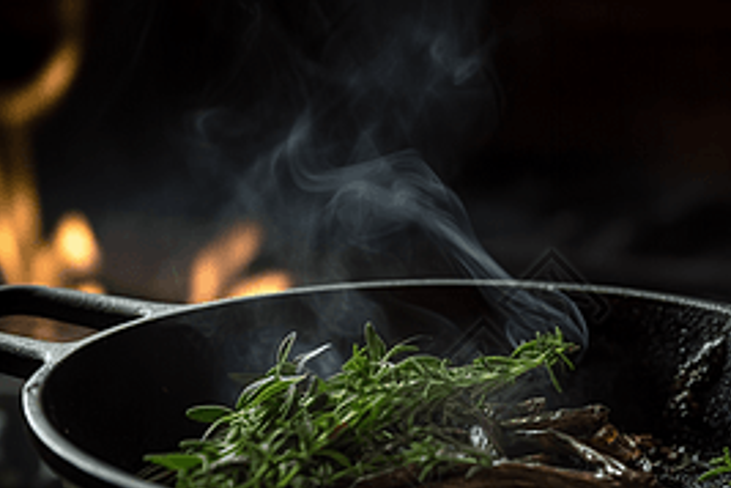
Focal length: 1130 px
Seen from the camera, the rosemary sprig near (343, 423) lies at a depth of 37 centimeters.
